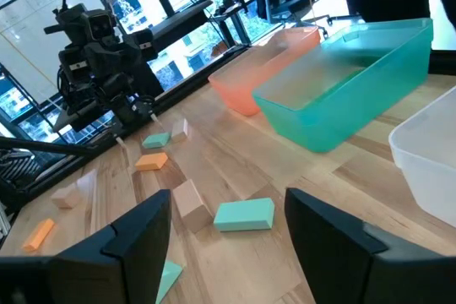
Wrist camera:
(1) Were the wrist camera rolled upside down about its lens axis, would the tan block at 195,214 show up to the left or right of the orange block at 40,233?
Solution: left
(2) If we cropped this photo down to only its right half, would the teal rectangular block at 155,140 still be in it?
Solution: no
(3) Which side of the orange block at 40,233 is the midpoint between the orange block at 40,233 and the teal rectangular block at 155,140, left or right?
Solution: right
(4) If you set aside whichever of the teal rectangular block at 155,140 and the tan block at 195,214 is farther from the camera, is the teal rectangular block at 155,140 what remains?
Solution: no
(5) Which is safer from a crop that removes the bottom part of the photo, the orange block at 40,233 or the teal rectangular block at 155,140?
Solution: the teal rectangular block
